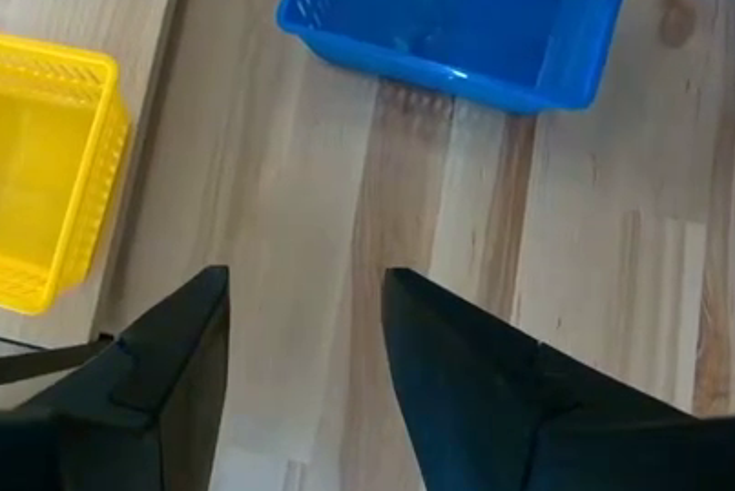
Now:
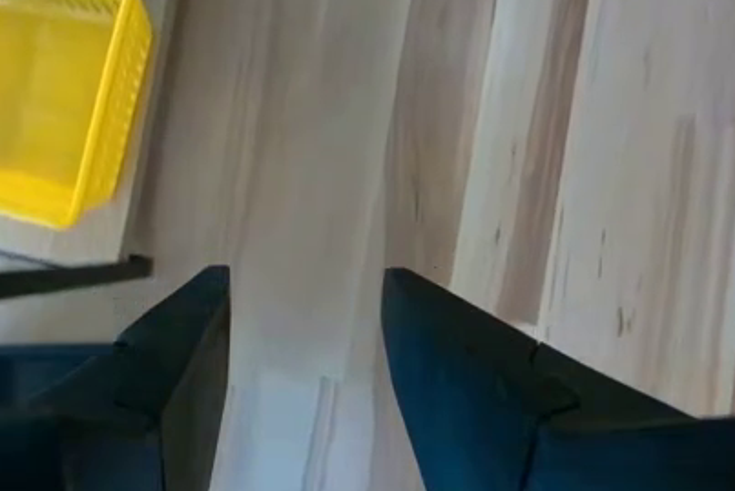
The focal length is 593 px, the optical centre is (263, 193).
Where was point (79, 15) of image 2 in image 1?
[61, 100]
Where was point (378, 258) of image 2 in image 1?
[345, 344]
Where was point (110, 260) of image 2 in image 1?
[80, 343]
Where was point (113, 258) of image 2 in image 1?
[83, 341]
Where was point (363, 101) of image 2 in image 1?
[331, 187]
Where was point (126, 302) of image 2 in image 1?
hidden
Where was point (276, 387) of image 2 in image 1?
[242, 472]
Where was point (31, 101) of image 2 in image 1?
[9, 181]
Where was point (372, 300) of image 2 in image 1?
[339, 383]
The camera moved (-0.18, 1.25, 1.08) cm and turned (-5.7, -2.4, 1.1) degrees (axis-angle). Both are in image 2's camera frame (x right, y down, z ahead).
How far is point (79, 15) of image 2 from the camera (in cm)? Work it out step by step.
Match in image 1: (61, 100)
Lens distortion: small
With the camera's turn undone = (61, 100) rotated by (5.7, 2.4, -1.1) degrees = (82, 44)
Shift in y = 44 − 15 = 29 px
Pixels from centre = 44 − 193 = -149 px
Depth = (focal length × move down − pixels from centre × move ahead) / shift = (593 × 1.25 − (-149) × 1.08) / 29 = (741.25 − (-160.92)) / 29 = 902.17 / 29 = 31.1 cm
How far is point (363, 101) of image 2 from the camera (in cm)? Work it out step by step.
Match in image 1: (331, 187)
Lens distortion: small
With the camera's turn undone = (331, 187) rotated by (5.7, 2.4, -1.1) degrees = (356, 126)
Shift in y = 126 − 101 = 25 px
Pixels from centre = 126 − 193 = -67 px
Depth = (focal length × move down − pixels from centre × move ahead) / shift = (593 × 1.25 − (-67) × 1.08) / 25 = (741.25 − (-72.36)) / 25 = 813.61 / 25 = 32.5 cm
